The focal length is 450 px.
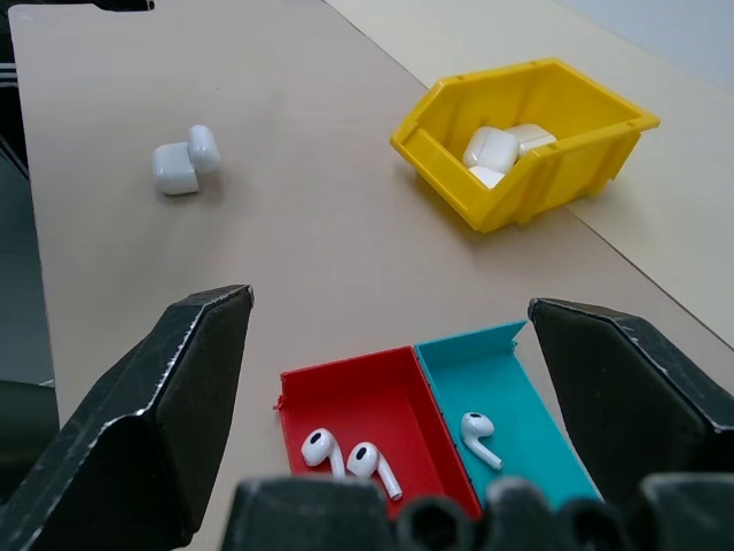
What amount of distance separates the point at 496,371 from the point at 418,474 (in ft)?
0.255

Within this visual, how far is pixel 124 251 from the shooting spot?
1.014 feet

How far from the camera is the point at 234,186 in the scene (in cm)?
36.3

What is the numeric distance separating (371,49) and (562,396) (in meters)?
0.568

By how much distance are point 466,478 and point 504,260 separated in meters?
0.174

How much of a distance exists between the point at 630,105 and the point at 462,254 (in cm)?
18.5

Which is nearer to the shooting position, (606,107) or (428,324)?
(428,324)

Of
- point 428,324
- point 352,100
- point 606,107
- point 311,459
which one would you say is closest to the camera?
point 311,459

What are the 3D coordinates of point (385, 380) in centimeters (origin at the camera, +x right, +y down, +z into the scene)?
(1.4, 5.7, 24.6)

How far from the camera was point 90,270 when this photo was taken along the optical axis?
0.971 feet

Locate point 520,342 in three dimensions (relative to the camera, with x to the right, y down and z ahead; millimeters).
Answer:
(98, 41, 277)

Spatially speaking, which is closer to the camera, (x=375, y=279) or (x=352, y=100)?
(x=375, y=279)

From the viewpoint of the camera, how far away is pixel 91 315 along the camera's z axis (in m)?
0.274

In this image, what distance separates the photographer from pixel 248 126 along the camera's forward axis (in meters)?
0.423

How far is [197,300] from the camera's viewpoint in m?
0.083

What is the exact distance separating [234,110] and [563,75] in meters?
0.304

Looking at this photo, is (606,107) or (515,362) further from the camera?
(606,107)

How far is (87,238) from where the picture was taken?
1.033ft

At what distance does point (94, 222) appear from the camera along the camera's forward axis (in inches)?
12.84

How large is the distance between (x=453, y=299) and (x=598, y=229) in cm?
14.8

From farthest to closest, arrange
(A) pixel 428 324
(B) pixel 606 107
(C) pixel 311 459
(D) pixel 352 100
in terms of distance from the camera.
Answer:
(D) pixel 352 100
(B) pixel 606 107
(A) pixel 428 324
(C) pixel 311 459

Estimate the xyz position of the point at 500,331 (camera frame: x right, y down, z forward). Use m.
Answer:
(0.079, 0.032, 0.256)

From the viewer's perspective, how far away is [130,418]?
0.183 feet
